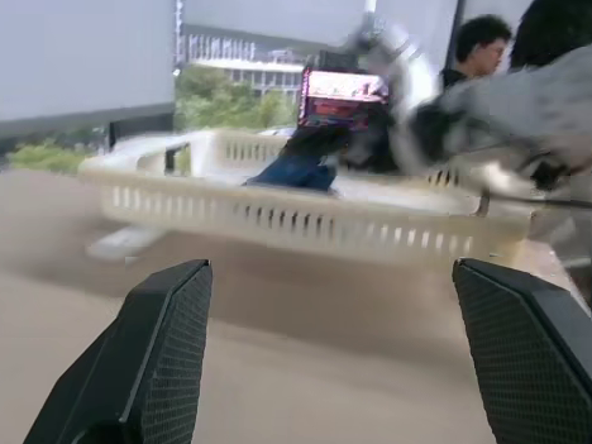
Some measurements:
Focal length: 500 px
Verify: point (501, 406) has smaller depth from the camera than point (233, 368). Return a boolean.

True

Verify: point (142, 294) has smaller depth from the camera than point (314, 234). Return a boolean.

True

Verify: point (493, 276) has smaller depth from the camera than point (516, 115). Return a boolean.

True

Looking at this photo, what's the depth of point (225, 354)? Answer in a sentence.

The camera is 13.2 in from point (225, 354).

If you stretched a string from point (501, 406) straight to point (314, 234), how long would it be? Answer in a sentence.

My estimate is 10.8 in.

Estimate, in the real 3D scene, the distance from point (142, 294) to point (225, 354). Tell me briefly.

Close to 10.7 in.

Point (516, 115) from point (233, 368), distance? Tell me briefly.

Close to 10.0 in.

